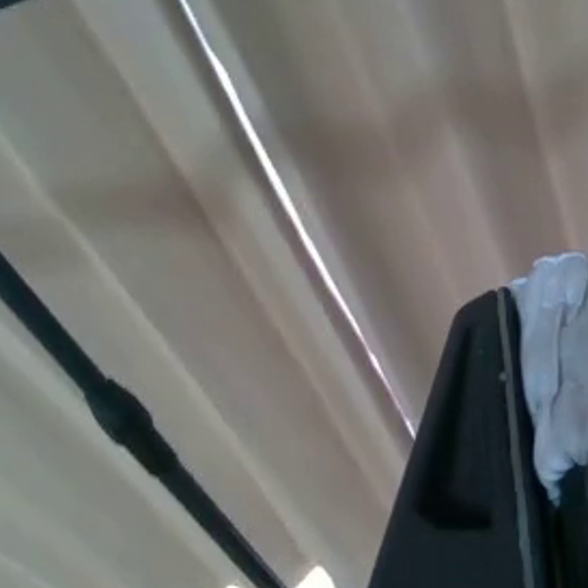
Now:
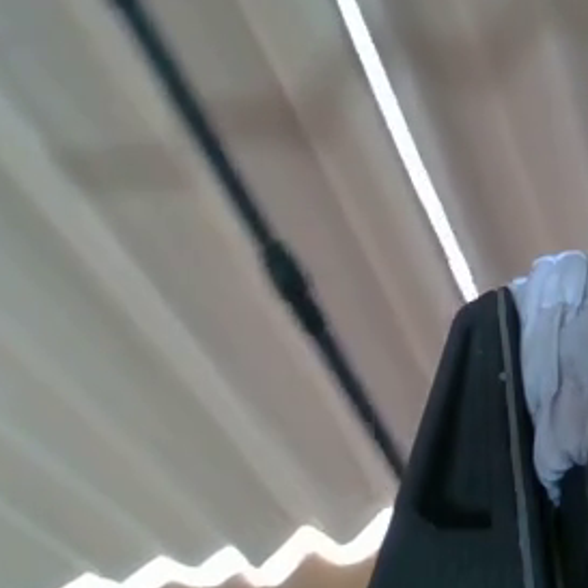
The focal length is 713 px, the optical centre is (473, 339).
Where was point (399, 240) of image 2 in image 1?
[309, 325]
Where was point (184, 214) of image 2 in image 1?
[75, 292]
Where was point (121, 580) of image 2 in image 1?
out of view
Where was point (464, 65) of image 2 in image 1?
[369, 156]
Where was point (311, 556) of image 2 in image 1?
out of view
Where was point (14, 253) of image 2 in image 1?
out of view
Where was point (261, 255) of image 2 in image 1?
[92, 401]
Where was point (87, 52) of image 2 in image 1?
out of view
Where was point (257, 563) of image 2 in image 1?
out of view
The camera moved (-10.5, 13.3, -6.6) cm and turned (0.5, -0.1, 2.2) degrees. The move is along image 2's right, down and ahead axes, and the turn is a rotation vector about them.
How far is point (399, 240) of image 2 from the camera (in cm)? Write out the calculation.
In image 1: (309, 325)
Lens distortion: small
Corrected for the turn = (309, 325) rotated by (-0.5, 0.1, -2.2) degrees = (310, 338)
Disparity in y = 338 - 240 = 98 px
Pixels from centre = 338 - 339 = -1 px
Depth = (focal length * move down - pixels from centre * move ahead) / disparity = (713 * 13.3 - (-1) * (-6.6)) / 98 = (9482.9 - 6.6) / 98 = 9476.3 / 98 = 96.7 cm
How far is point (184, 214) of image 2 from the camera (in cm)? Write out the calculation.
In image 1: (75, 292)
Lens distortion: small
Corrected for the turn = (75, 292) rotated by (-0.5, 0.1, -2.2) degrees = (75, 314)
Disparity in x = 75 - 184 = -109 px
Pixels from centre = 75 - 473 = -398 px
Depth = (focal length * move right - pixels from centre * move ahead) / disparity = (713 * (-10.5) - (-398) * (-6.6)) / (-109) = (-7486.5 - 2626.8) / (-109) = -10113.3 / (-109) = 92.8 cm
